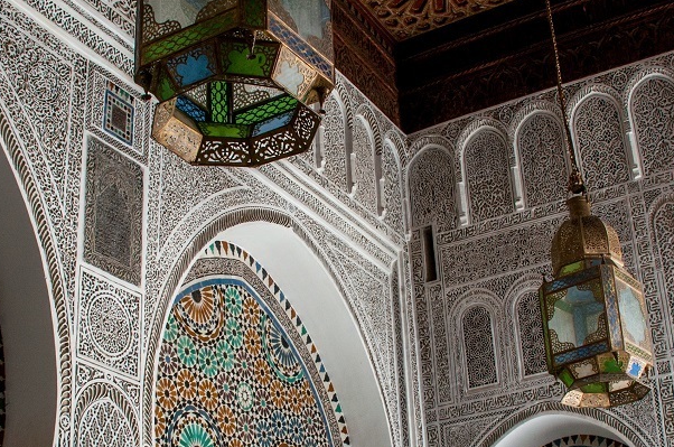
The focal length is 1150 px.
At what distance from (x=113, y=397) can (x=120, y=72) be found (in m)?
1.05

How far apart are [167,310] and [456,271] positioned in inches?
76.8

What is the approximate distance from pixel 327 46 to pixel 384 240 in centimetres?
288

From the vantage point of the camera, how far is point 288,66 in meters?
2.21

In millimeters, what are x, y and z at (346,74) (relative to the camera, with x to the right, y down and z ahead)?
(45, -669, 5190)

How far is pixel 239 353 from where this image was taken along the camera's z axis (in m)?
4.34

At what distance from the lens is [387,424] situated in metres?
4.83

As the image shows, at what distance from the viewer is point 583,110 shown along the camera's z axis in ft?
17.2

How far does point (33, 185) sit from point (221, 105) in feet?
3.20

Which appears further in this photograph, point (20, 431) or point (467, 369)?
point (467, 369)

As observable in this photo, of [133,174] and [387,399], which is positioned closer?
[133,174]

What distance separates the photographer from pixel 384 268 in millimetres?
5184

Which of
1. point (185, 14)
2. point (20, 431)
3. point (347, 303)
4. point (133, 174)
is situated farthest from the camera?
point (347, 303)

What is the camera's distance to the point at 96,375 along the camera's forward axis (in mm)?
3223

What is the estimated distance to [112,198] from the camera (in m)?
3.51

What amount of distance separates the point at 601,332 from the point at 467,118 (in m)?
2.25

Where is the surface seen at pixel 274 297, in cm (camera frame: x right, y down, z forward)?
(-25, 30, 467)

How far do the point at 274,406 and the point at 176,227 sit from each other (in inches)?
39.9

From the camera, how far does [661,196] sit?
488cm

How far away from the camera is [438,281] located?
5307mm

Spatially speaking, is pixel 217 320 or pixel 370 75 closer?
pixel 217 320

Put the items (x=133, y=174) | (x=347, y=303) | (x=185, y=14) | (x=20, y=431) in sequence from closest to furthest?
(x=185, y=14), (x=20, y=431), (x=133, y=174), (x=347, y=303)

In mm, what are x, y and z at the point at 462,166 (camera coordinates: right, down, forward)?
(597, -270, 5408)
